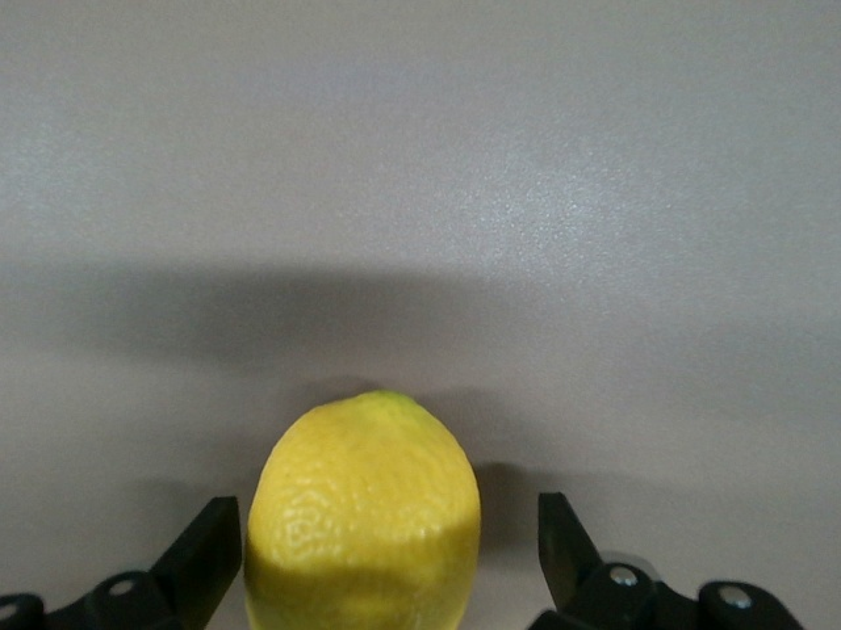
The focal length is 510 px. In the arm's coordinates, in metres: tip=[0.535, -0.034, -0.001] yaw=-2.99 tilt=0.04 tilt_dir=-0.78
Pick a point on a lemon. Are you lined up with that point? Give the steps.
Lemon: pixel (363, 541)
Where the gripper would land: (390, 501)
Offset right in the image ≈ -0.002 m
Offset up in the image ≈ 0.013 m, ignoring height (the point only appears below the landing spot because of the viewpoint)
Image right, in the arm's axes = (cos(yaw), sin(yaw)) = (cos(-2.99), sin(-2.99)) = (-0.989, -0.151)
Image up, in the arm's axes = (-sin(yaw), cos(yaw)) = (0.151, -0.989)
Move = offset right · image right + offset up · image up = -0.002 · (-0.989, -0.151) + 0.013 · (0.151, -0.989) = (0.004, -0.013) m
Target = tip + move = (0.535, -0.034) + (0.004, -0.013) = (0.539, -0.047) m
Distance to move = √(0.004² + (-0.013)²) = 0.014 m
Lined up (within 0.02 m)? 0.014 < 0.02, so yes
